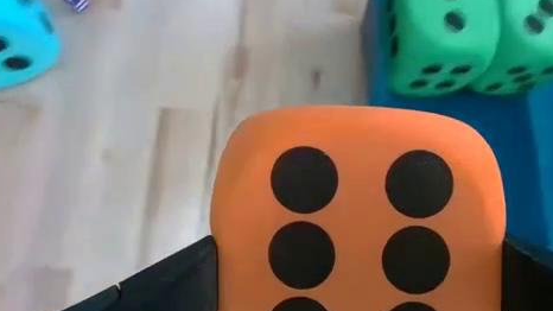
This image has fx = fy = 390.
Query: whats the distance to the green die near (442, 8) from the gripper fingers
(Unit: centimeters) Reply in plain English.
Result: Right now, the green die near (442, 8) is 24.3cm from the gripper tips.
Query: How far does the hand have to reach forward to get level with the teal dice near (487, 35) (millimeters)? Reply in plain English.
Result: The approach-axis offset between the TCP and the teal dice near (487, 35) is 215mm.
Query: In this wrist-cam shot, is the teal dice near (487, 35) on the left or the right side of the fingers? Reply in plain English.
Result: To center on the teal dice near (487, 35), the arm must translate right.
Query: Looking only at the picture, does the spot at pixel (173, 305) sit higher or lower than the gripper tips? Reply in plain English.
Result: The spot at pixel (173, 305) is lower in the picture.
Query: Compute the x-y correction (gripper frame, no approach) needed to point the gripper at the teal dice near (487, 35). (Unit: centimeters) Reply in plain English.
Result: To line the gripper up with the teal dice near (487, 35) in its own frame, it should move 10.9cm to the right and 6.2cm up.
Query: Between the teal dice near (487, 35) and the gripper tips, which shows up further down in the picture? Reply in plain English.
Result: The gripper tips are further down in the picture.
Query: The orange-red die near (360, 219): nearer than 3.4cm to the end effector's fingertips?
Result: Yes.
